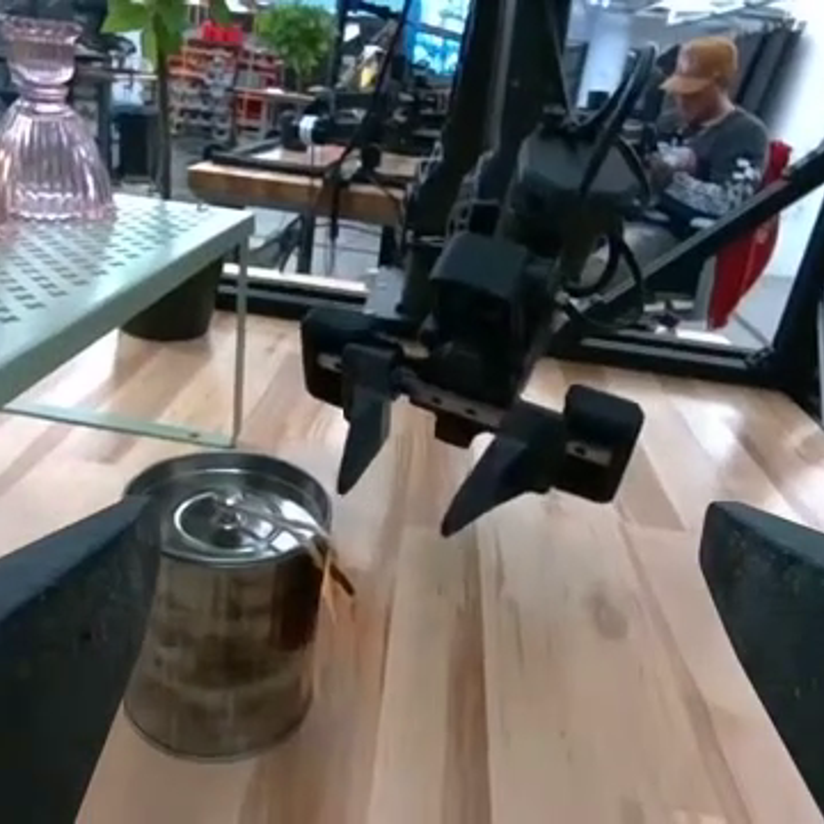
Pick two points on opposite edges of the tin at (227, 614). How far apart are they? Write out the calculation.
Actual size ≈ 11.3 cm
Edge pixels: (226, 759), (229, 454)
Size in pixels = √((229 − 226)² + (759 − 454)²) = 305 px
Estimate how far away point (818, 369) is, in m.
0.72
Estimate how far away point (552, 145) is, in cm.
40.7
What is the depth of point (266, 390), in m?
0.60
